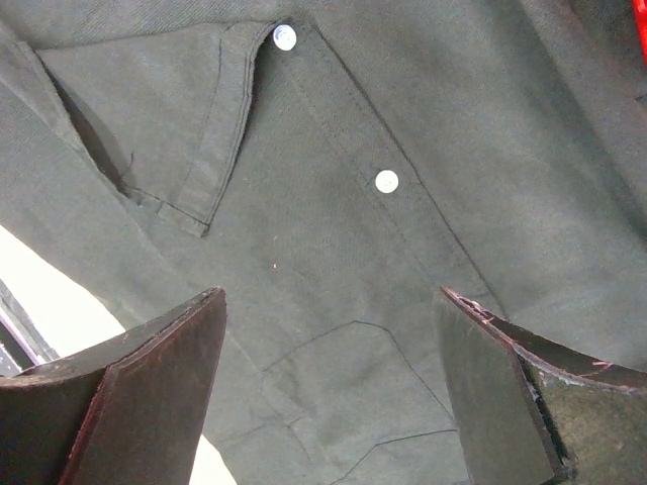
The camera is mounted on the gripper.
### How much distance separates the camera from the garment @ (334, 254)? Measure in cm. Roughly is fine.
23cm

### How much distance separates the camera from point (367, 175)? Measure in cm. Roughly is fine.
21cm

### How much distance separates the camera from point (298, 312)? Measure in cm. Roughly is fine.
25cm

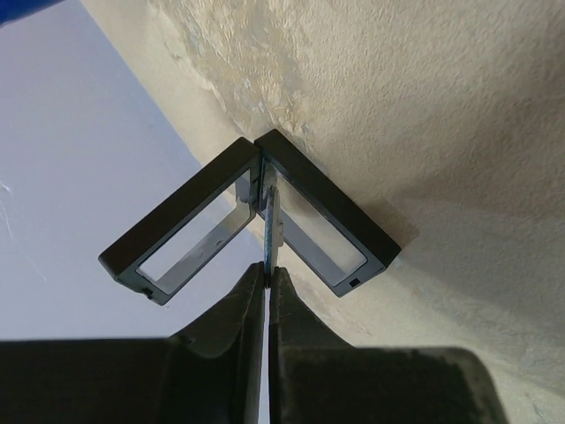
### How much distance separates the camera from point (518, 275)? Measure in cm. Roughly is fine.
9cm

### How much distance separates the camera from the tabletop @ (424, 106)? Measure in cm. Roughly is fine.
8cm

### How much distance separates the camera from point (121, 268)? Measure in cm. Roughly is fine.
11cm

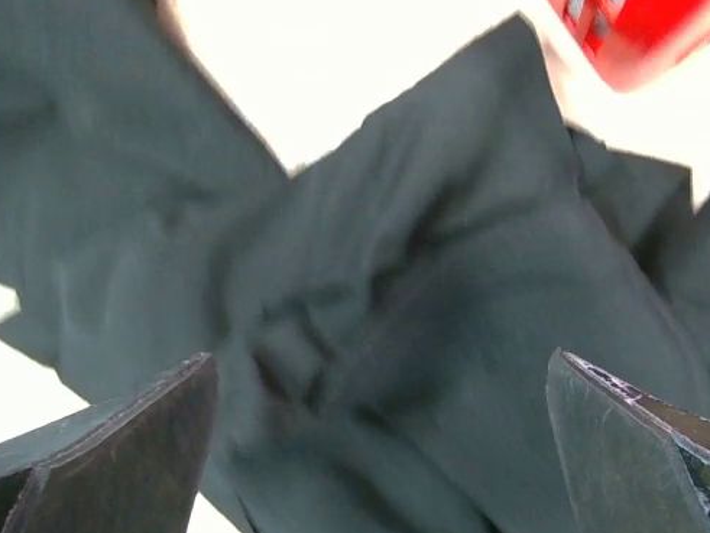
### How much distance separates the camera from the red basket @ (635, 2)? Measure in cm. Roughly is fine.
17cm

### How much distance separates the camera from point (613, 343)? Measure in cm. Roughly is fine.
20cm

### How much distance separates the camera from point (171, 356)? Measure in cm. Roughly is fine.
25cm

